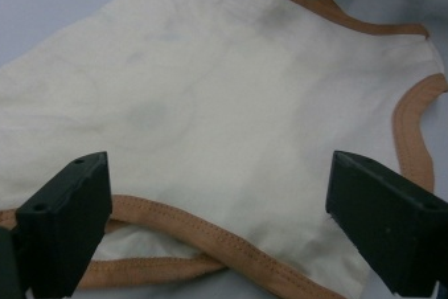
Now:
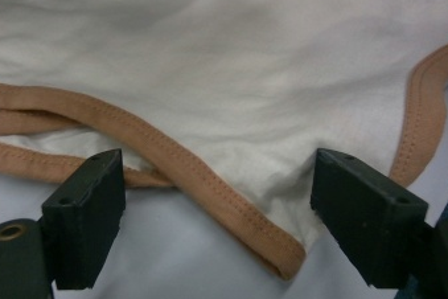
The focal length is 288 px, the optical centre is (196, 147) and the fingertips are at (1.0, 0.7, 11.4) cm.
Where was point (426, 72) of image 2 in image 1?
[403, 115]
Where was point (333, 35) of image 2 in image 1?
[319, 91]
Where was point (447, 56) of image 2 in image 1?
[415, 97]
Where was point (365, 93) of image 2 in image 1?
[361, 143]
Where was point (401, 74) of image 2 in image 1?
[384, 120]
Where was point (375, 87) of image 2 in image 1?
[368, 136]
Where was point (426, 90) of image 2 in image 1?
[409, 131]
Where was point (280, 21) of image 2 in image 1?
[271, 89]
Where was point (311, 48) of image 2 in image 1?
[304, 107]
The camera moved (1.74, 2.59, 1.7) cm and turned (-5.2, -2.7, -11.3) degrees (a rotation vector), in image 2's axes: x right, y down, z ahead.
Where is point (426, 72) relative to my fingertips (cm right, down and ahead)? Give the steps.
Same point in image 1: (403, 115)
Lens distortion: small
Corrected for the turn = (403, 115) rotated by (5.2, 2.7, 11.3) degrees = (431, 131)
Shift in y = 131 - 72 = 59 px
Pixels from centre = 131 - 147 = -16 px
Depth = (focal length * move down - pixels from centre * move ahead) / shift = (288 * 2.59 - (-16) * 1.7) / 59 = (745.92 - (-27.2)) / 59 = 773.12 / 59 = 13.1 cm
Right of the camera: about 10.6 cm
Down from the camera: about -3.5 cm
Offset = (right, down, depth) - fingertips = (10.6, -3.5, 13.1) - (1.0, 0.7, 11.4) = (9.6, -4.2, 1.7) cm
Between the fingers? no
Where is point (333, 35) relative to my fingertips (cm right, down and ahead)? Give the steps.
Same point in image 1: (319, 91)
Lens distortion: small
Corrected for the turn = (319, 91) rotated by (5.2, 2.7, 11.3) degrees = (349, 90)
Shift in y = 90 - 35 = 55 px
Pixels from centre = 90 - 147 = -57 px
Depth = (focal length * move down - pixels from centre * move ahead) / shift = (288 * 2.59 - (-57) * 1.7) / 55 = (745.92 - (-96.9)) / 55 = 842.82 / 55 = 15.3 cm
Right of the camera = (x - centre x) * depth / focal length = (333 - 196) * 15.3 / 288 = 7.3 cm
Down from the camera = (y - centre y) * depth / focal length = (35 - 147) * 15.3 / 288 = -6.0 cm
Offset = (right, down, depth) - fingertips = (7.3, -6.0, 15.3) - (1.0, 0.7, 11.4) = (6.3, -6.7, 3.9) cm
Between the fingers? no
